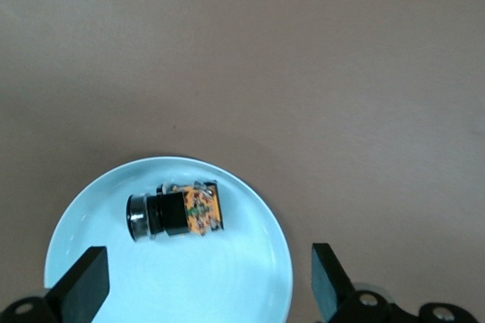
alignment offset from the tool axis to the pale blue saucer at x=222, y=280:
right 0.1 cm, down 7.1 cm
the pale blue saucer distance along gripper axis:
9.9 cm
